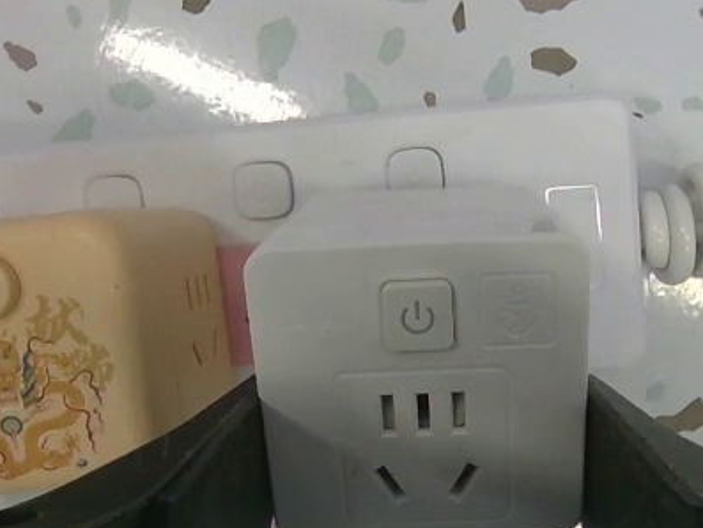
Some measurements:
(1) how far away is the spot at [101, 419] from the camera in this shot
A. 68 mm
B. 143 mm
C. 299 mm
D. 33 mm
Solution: B
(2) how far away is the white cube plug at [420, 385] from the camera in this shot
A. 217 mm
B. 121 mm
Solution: B
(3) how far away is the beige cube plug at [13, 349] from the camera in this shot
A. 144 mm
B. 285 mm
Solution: A
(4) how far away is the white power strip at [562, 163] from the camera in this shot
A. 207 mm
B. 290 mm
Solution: A
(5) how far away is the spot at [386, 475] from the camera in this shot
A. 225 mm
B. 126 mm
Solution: B
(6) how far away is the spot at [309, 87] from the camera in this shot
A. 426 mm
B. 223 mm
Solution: B
